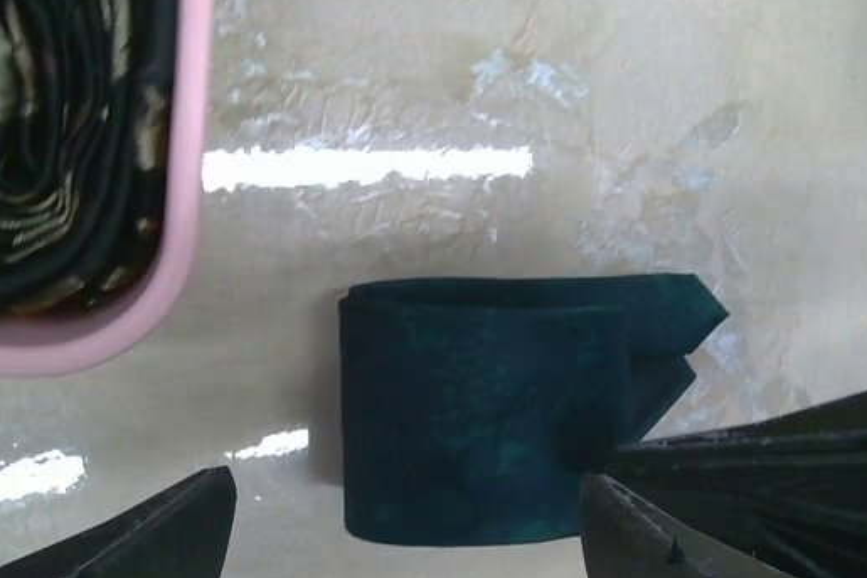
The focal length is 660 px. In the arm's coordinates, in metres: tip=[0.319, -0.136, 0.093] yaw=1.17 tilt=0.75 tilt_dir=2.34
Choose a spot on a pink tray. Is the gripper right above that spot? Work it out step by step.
Pink tray: pixel (22, 347)
Going straight down, the gripper lands at: (353, 432)
Gap right in the image ≈ -0.071 m
Gap up in the image ≈ 0.033 m
Image right, in the arm's axes = (cos(yaw), sin(yaw)) = (cos(1.17), sin(1.17)) = (0.390, 0.921)
Image up, in the arm's axes = (-sin(yaw), cos(yaw)) = (-0.921, 0.390)
Move = gap right * image right + gap up * image up = -0.071 * (0.390, 0.921) + 0.033 * (-0.921, 0.390) = (-0.058, -0.053) m
Target = tip + move = (0.319, -0.136) + (-0.058, -0.053) = (0.261, -0.189) m
Length of the move = sqrt((-0.058)^2 + (-0.053)^2) = 0.079 m
Lined up (within 0.02 m)? 0.079 >= 0.02, so no
